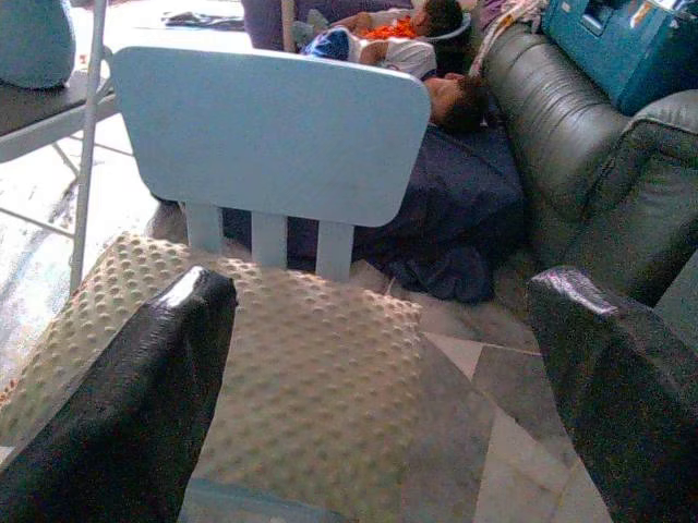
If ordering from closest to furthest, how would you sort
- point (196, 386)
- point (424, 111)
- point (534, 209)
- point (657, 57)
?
point (196, 386) < point (424, 111) < point (657, 57) < point (534, 209)

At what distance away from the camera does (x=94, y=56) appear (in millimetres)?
809

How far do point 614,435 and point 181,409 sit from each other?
72mm

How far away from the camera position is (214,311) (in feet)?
0.29

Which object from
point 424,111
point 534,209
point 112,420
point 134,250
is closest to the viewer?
point 112,420

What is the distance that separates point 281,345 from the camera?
18.49 inches

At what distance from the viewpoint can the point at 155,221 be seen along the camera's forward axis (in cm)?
119.6

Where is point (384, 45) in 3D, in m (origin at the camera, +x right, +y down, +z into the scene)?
(0.096, -0.590, 1.227)

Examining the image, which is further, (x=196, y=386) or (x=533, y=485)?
(x=533, y=485)

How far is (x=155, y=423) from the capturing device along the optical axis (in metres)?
0.06

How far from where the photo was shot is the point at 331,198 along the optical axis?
0.54m

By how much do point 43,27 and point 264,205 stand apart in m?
0.63

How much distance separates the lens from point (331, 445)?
0.41 m

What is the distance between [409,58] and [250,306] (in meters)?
0.98

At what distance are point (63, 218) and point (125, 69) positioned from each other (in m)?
0.88

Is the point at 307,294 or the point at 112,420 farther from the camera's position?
the point at 307,294

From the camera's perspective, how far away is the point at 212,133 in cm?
51.3

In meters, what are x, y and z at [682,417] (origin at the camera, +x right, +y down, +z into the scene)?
(0.046, 0.022, 0.061)

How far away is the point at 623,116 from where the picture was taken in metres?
0.84

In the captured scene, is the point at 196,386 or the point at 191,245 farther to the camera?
the point at 191,245

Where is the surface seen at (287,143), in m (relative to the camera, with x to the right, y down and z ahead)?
(-0.072, -0.132, 0.510)

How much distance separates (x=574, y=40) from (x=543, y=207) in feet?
1.35

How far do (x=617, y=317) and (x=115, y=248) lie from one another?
23.57 inches
